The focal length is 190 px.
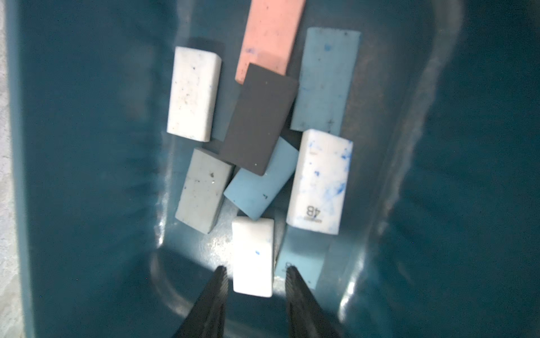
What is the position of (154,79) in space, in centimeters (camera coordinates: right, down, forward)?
(-5.6, -4.6, 10.4)

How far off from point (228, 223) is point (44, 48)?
107 millimetres

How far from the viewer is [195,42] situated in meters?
0.108

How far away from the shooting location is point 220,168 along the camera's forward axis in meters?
0.108

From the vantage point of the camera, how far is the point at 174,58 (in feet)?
0.357

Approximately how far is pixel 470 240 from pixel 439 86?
64 millimetres

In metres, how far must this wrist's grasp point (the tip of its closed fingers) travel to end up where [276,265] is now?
0.021

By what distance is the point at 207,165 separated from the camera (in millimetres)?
109

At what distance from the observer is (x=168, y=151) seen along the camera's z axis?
0.120 meters

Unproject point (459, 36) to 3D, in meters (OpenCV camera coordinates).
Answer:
(0.088, -0.054, 0.082)

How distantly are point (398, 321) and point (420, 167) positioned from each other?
2.60 inches

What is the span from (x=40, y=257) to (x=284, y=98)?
11.9 centimetres

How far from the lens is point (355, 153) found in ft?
0.339

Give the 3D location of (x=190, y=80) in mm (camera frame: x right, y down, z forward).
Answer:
(-36, -45, 103)

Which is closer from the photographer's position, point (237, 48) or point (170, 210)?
point (237, 48)

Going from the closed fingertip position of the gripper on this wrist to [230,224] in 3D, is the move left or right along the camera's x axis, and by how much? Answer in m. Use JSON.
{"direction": "left", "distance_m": 0.019}

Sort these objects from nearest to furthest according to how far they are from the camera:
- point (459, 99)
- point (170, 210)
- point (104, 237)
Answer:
1. point (459, 99)
2. point (104, 237)
3. point (170, 210)

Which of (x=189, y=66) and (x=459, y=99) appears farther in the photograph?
(x=189, y=66)

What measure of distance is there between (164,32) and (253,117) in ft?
0.219

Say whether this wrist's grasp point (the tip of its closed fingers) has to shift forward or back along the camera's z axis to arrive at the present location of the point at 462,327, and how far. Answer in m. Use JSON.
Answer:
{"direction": "back", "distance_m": 0.034}

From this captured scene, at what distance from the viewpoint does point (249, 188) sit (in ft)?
0.351

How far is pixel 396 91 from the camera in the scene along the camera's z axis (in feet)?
0.312

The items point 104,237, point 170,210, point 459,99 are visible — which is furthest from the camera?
point 170,210

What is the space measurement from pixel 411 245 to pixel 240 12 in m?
0.137

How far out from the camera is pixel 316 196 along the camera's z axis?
0.092m

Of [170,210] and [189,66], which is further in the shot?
[170,210]

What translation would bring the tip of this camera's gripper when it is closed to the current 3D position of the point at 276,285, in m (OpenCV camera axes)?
(0.012, 0.021, 0.030)
